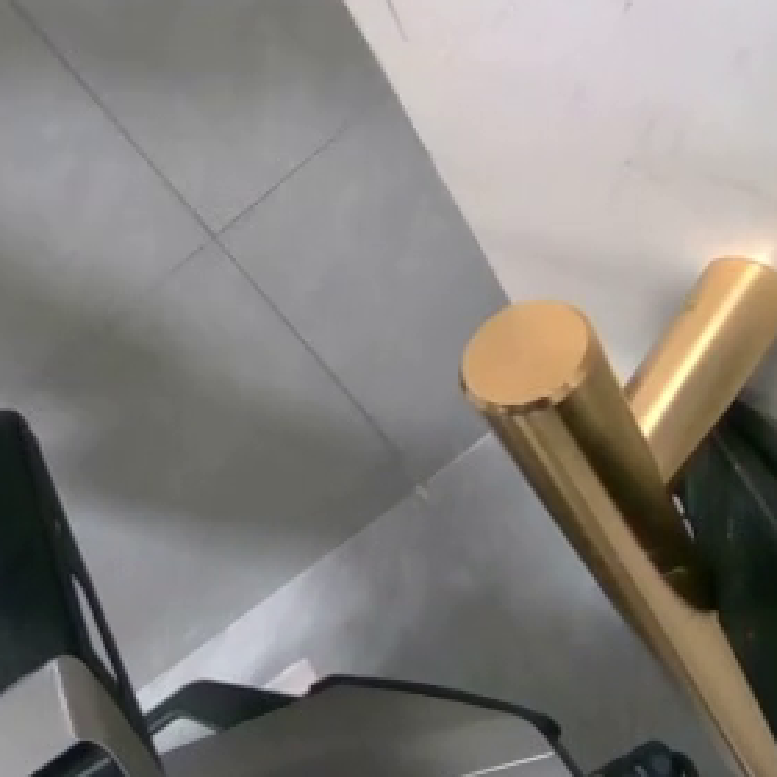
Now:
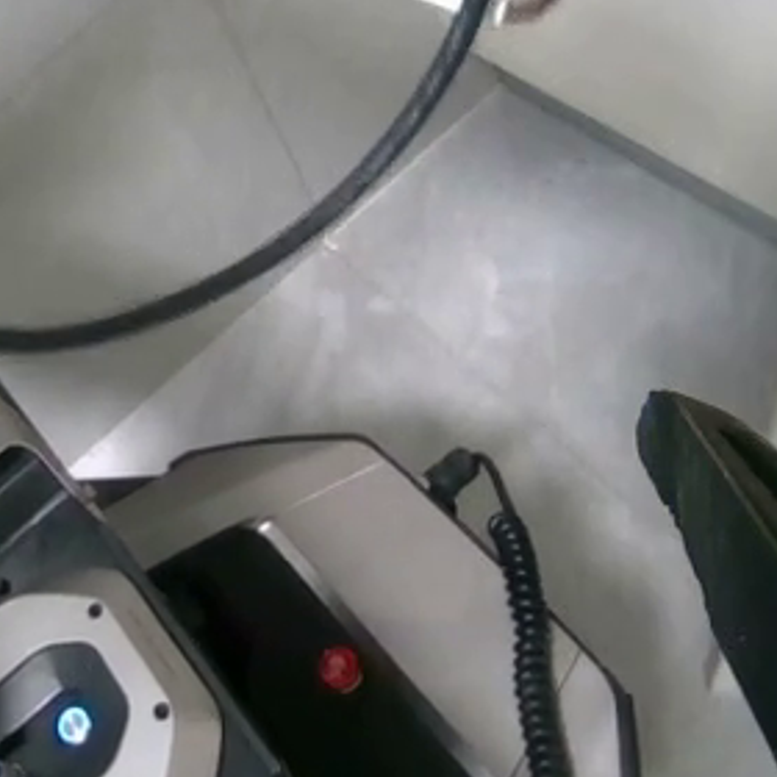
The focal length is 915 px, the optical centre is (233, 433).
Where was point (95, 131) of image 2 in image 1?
[208, 358]
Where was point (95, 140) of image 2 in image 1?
[208, 366]
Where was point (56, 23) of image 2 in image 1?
[157, 265]
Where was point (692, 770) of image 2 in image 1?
out of view
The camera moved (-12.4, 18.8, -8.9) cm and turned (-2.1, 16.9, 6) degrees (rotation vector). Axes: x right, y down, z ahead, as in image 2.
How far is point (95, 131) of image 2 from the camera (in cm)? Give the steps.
In image 1: (208, 358)
Lens distortion: small
Without the rotation = (208, 358) rotated by (2.1, -16.9, -6) degrees = (-83, 337)
Disparity in y = 337 - 131 = 206 px
Pixels from centre = 337 - 433 = -96 px
Depth = (focal length * move down - pixels from centre * move ahead) / disparity = (915 * 18.8 - (-96) * (-8.9)) / 206 = (17202 - 854.4) / 206 = 16347.6 / 206 = 79.4 cm
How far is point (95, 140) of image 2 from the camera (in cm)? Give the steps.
In image 1: (208, 366)
Lens distortion: small
Without the rotation = (208, 366) rotated by (2.1, -16.9, -6) degrees = (-82, 345)
Disparity in y = 345 - 140 = 205 px
Pixels from centre = 345 - 433 = -88 px
Depth = (focal length * move down - pixels from centre * move ahead) / disparity = (915 * 18.8 - (-88) * (-8.9)) / 205 = (17202 - 783.2) / 205 = 16418.8 / 205 = 80.1 cm
